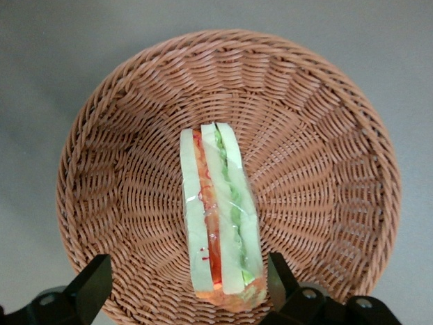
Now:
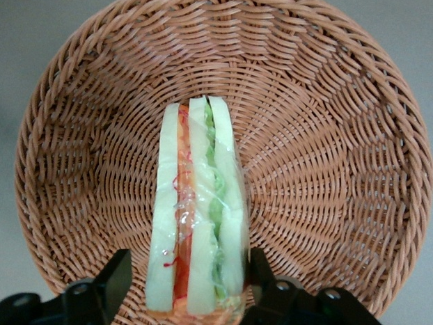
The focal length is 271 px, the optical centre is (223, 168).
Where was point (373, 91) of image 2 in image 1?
[350, 118]
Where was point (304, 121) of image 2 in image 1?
[296, 140]
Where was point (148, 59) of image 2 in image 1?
[165, 93]
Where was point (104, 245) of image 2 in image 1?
[127, 251]
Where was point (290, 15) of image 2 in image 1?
[282, 60]
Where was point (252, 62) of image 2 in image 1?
[251, 93]
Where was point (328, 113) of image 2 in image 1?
[315, 133]
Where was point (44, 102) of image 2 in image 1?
[82, 133]
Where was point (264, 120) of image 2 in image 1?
[263, 141]
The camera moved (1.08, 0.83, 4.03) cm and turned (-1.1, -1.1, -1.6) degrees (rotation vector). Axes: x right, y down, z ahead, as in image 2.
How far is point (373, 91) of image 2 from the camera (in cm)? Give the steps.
Match in image 1: (350, 118)
Lens distortion: small
With the camera's turn undone = (350, 118) rotated by (1.1, 1.1, 1.6) degrees = (358, 116)
Parallax in y = 116 - 91 = 25 px
Pixels from centre = 116 - 168 = -52 px
Depth = (focal length * move down - pixels from centre * move ahead) / parallax = (271 * 0.83 - (-52) * 4.03) / 25 = (224.93 - (-209.56)) / 25 = 434.49 / 25 = 17.4 cm
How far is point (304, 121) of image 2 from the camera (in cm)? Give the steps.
Match in image 1: (296, 140)
Lens distortion: small
With the camera's turn undone = (296, 140) rotated by (1.1, 1.1, 1.6) degrees = (303, 137)
Parallax in y = 137 - 121 = 16 px
Pixels from centre = 137 - 168 = -31 px
Depth = (focal length * move down - pixels from centre * move ahead) / parallax = (271 * 0.83 - (-31) * 4.03) / 16 = (224.93 - (-124.93)) / 16 = 349.86 / 16 = 21.9 cm
